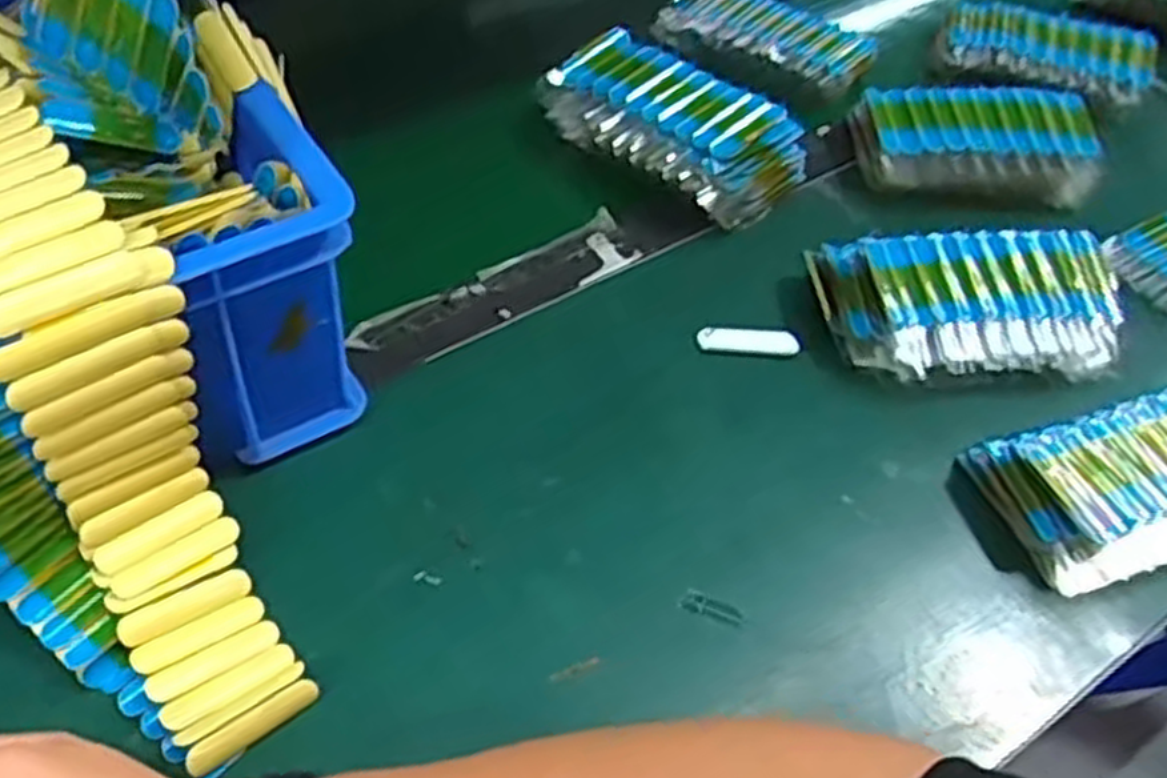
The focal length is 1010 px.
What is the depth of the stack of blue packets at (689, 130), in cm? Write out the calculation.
Endpoints: (564, 61), (791, 189)
Real size ≈ 18.1 cm
Apparent size = √((791 − 564)² + (189 − 61)²) = 261 px
Distance from the camera = focal length × real size ÷ apparent size = 1010 × 18.1 ÷ 261 = 70.0 cm
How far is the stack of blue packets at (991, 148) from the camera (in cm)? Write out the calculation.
Endpoints: (848, 128), (1105, 154)
Real size ≈ 18.6 cm
Apparent size = √((1105 − 848)² + (154 − 128)²) = 258 px
Distance from the camera = focal length × real size ÷ apparent size = 1010 × 18.6 ÷ 258 = 72.8 cm
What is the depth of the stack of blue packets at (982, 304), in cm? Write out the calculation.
Endpoints: (819, 308), (1120, 304)
Real size ≈ 18.4 cm
Apparent size = √((1120 − 819)² + (308 − 304)²) = 301 px
Distance from the camera = focal length × real size ÷ apparent size = 1010 × 18.4 ÷ 301 = 61.7 cm
